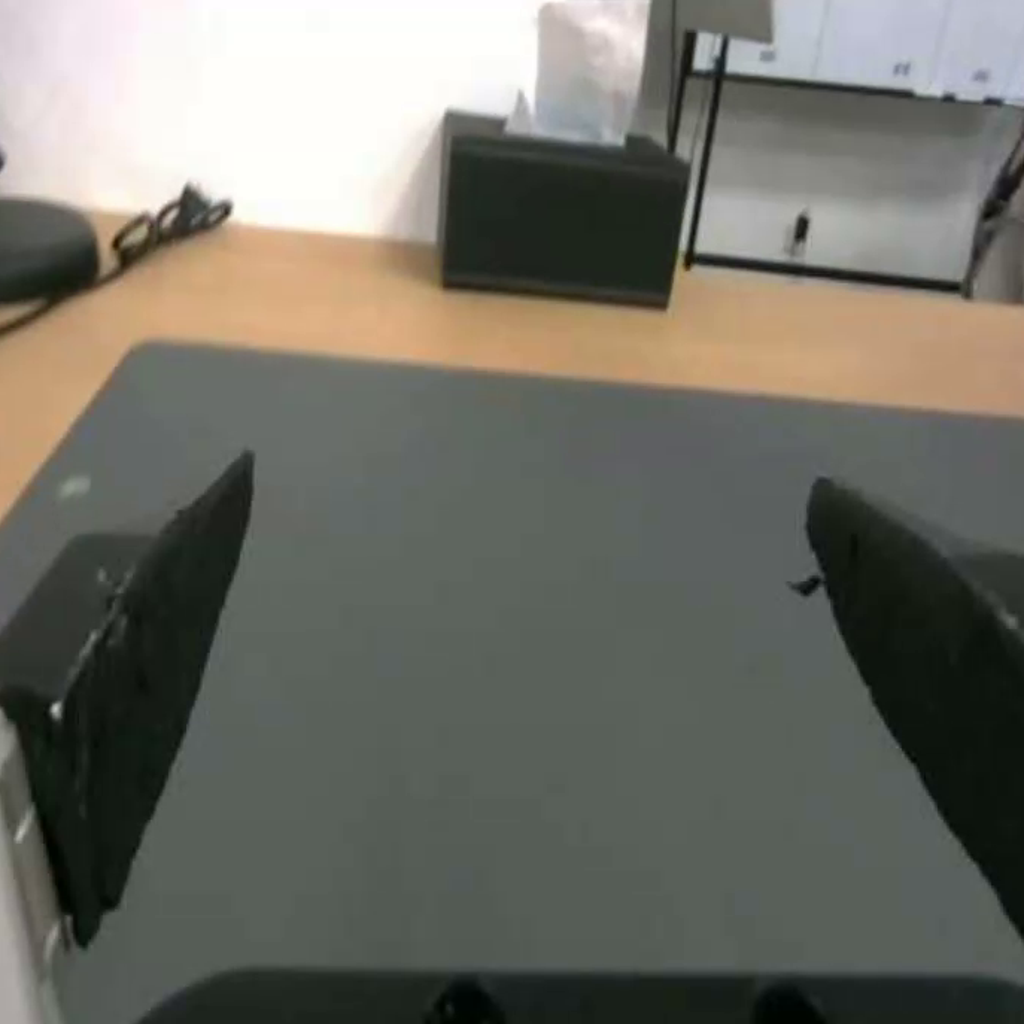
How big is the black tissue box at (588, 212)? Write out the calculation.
True size ≈ 20.8 cm
Edge pixels: (440, 198), (681, 221)
Apparent size = √((681 − 440)² + (221 − 198)²) = 242 px
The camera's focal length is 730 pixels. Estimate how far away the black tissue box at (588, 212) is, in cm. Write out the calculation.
Distance from the camera = focal length × true size ÷ apparent size = 730 × 20.8 ÷ 242 = 62.7 cm
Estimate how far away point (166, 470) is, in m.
0.372
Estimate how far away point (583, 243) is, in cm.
63.0
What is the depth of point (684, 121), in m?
2.823
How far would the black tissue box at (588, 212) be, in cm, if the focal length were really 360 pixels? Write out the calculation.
Distance from the camera = focal length × true size ÷ apparent size = 360 × 20.8 ÷ 242 = 30.9 cm
